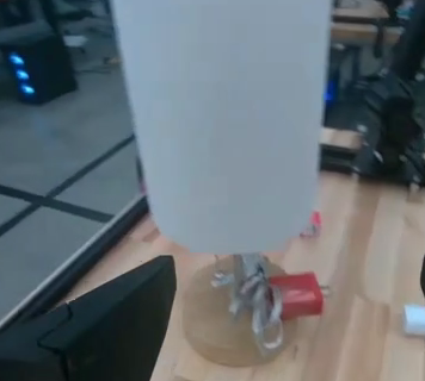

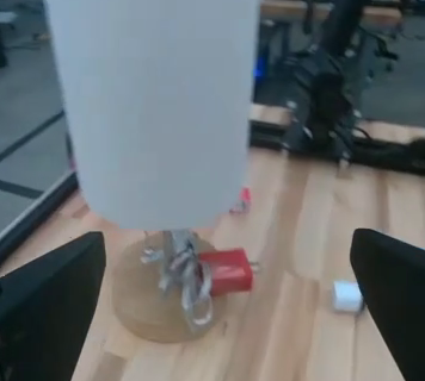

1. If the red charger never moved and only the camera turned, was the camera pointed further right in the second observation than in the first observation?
Yes.
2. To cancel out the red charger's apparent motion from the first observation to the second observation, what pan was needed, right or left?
Left.
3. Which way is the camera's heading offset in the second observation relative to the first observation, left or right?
Right.
